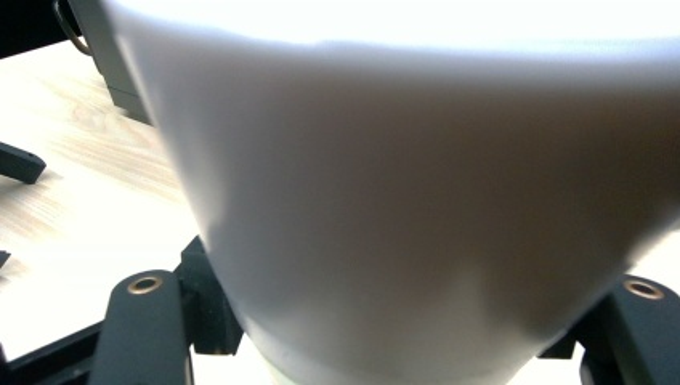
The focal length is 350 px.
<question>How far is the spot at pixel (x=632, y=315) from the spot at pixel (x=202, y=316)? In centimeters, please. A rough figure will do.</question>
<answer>8</answer>
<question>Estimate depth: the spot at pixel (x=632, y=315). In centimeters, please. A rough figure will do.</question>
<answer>6</answer>
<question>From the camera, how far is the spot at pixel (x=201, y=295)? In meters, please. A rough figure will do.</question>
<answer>0.08</answer>
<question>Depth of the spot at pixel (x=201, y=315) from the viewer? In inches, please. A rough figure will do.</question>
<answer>3</answer>
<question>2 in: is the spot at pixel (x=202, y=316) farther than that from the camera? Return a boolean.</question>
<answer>true</answer>
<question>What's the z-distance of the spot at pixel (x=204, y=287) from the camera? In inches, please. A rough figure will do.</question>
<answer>3</answer>
